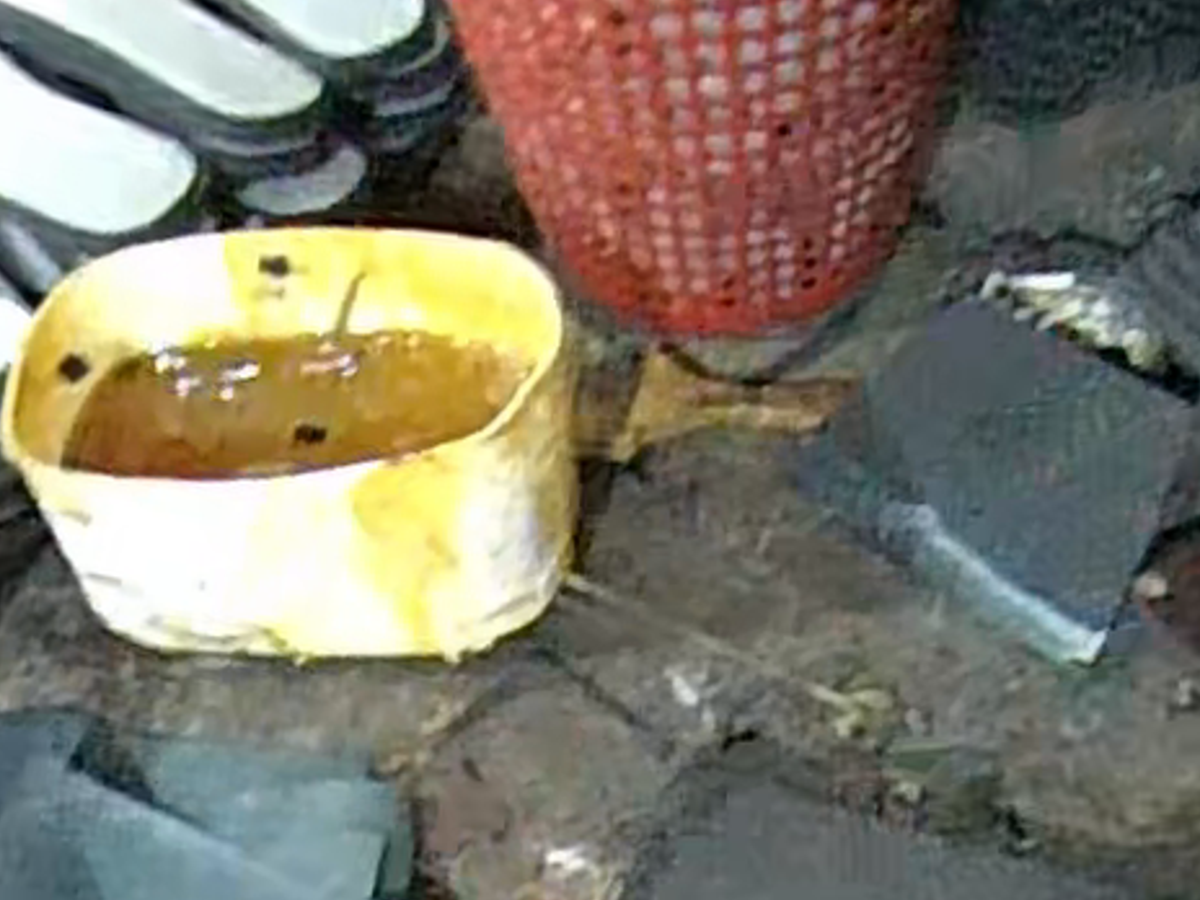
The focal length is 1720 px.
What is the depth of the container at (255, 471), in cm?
68.3
